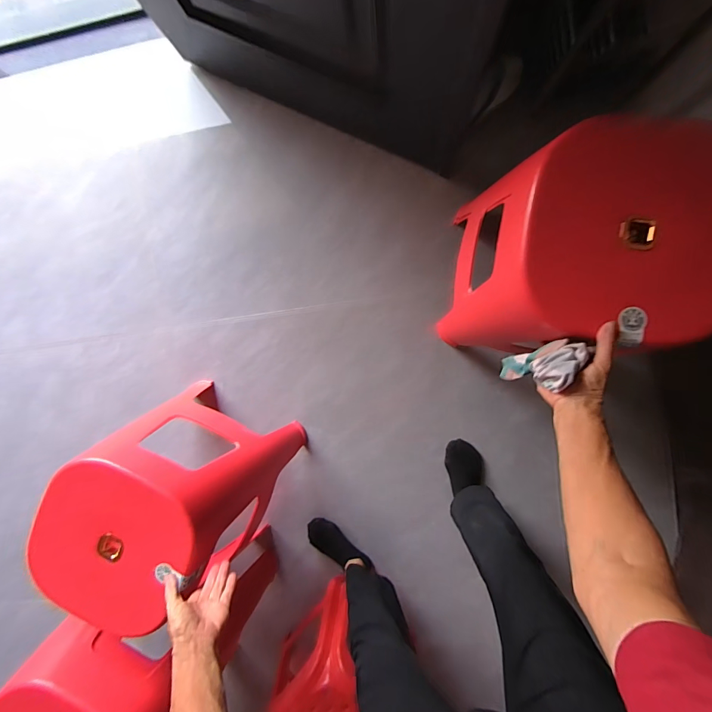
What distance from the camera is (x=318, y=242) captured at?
0.990 meters

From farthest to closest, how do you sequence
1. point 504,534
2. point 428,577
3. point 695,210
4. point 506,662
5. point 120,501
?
1. point 428,577
2. point 120,501
3. point 504,534
4. point 506,662
5. point 695,210

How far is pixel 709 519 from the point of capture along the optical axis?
2.821 ft

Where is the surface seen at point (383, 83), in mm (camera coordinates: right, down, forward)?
(52, -512, 696)

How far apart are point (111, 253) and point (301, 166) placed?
0.613 meters

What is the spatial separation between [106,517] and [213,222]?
742 mm

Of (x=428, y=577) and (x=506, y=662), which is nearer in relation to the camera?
(x=506, y=662)

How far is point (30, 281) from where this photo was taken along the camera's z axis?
1122 mm

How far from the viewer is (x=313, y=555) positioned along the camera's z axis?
1.062 metres

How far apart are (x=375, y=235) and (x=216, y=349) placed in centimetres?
54.1

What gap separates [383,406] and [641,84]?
96.7 cm

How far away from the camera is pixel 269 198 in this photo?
99.3 cm

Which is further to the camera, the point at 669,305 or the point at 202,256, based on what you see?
the point at 202,256

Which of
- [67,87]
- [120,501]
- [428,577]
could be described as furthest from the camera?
[67,87]

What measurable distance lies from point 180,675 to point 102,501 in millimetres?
386

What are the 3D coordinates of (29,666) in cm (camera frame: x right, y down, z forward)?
(-58.0, 55.3, 65.9)

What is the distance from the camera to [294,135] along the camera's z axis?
0.962m

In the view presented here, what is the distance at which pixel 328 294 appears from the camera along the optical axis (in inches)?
39.60

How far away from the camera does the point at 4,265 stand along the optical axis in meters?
1.132

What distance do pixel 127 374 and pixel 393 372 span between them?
0.772 metres

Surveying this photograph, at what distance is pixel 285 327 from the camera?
1.016m

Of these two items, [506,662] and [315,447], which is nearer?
[506,662]

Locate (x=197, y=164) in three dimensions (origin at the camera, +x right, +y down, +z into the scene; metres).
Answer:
(-0.429, -0.517, 1.004)
